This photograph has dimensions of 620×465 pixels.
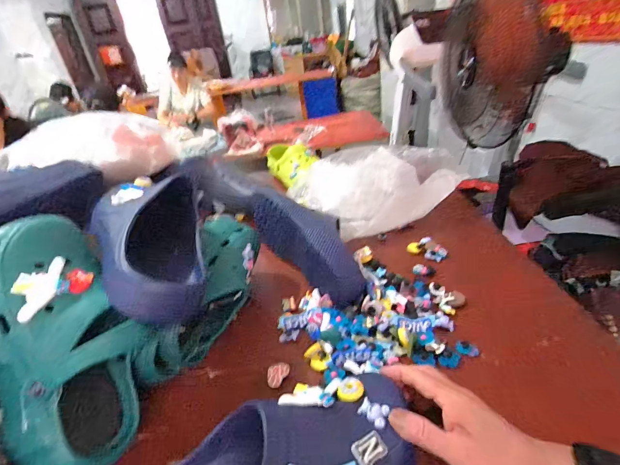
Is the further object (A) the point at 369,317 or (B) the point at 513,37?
(B) the point at 513,37

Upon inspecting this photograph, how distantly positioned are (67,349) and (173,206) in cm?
18.2

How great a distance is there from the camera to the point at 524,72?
903 millimetres

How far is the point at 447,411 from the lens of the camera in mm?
294

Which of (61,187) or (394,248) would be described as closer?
(61,187)

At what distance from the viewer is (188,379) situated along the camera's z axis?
42.1cm

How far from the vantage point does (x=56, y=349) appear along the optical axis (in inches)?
11.94

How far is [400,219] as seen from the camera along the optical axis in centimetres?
64.9

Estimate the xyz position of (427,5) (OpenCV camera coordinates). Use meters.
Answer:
(0.685, -1.321, 2.009)

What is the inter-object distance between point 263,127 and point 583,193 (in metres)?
1.95

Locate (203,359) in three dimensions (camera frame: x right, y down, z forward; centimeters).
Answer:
(-13.8, 16.4, 44.5)

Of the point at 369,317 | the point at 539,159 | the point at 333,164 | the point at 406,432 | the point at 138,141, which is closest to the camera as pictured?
the point at 406,432

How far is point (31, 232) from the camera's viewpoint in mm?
345

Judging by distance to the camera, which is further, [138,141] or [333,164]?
[333,164]

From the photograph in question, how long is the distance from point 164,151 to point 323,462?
0.59 metres

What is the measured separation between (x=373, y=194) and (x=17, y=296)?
51.6cm

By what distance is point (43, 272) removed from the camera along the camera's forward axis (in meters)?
0.33

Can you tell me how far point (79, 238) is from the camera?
0.37 m

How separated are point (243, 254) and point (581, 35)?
5.272ft

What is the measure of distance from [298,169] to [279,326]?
1.521 ft

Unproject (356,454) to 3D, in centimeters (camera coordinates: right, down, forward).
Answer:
(3.8, 18.2, 28.3)

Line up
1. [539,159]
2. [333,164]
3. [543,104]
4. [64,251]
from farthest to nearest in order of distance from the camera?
1. [543,104]
2. [539,159]
3. [333,164]
4. [64,251]

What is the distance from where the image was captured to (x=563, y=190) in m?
1.14
